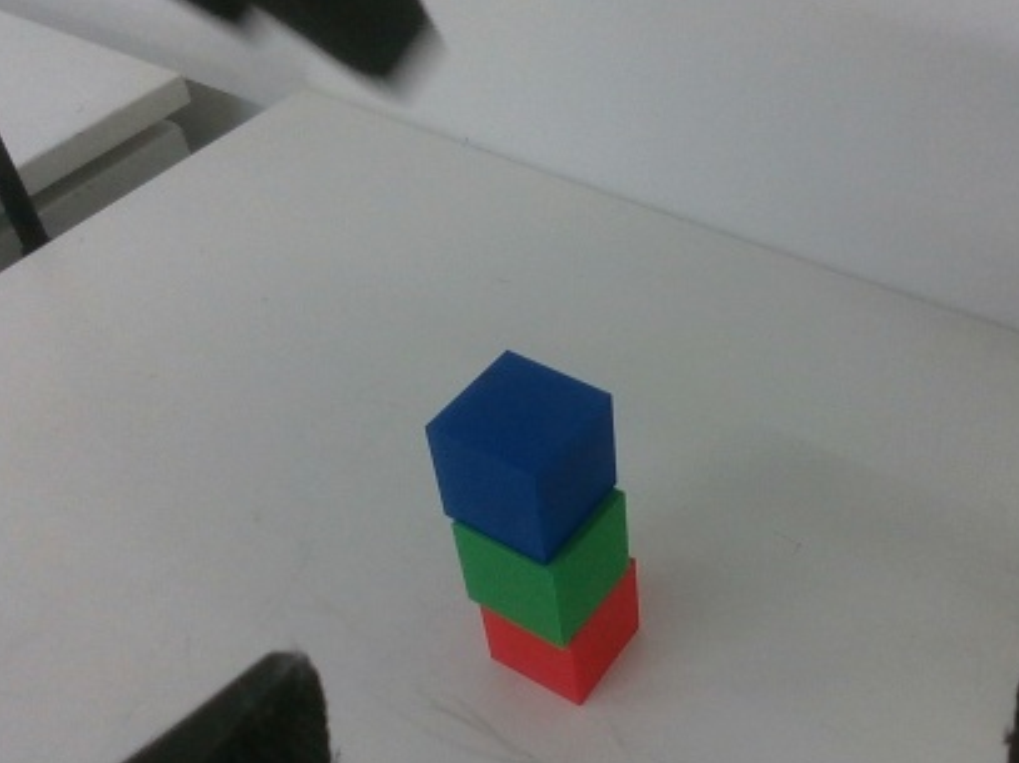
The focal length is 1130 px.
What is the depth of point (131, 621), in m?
0.544
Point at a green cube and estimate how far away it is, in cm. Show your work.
Location: (547, 594)
Opposite edges: (469, 592), (628, 559)
Size in pixels = √((628 - 469)² + (592 - 559)²) = 162 px
Physical size ≈ 6.8 cm
Depth = focal length · physical size / size in pixels = 1130 · 6.8 / 162 = 47.4 cm
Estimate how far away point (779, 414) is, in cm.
62.6
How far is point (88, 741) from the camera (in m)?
0.501
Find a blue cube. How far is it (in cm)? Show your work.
Location: (519, 439)
Opposite edges: (441, 411), (604, 493)
Size in pixels = √((604 - 441)² + (493 - 411)²) = 182 px
Physical size ≈ 7.1 cm
Depth = focal length · physical size / size in pixels = 1130 · 7.1 / 182 = 44.1 cm
